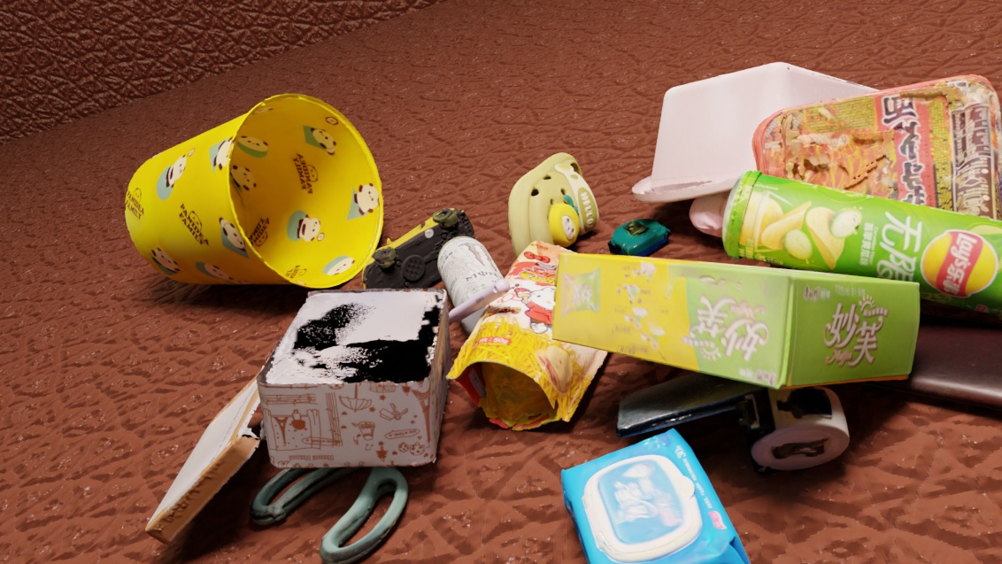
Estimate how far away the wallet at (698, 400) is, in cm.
59.4
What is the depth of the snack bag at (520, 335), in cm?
72.0
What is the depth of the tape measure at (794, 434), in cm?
53.1
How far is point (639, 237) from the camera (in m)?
0.843
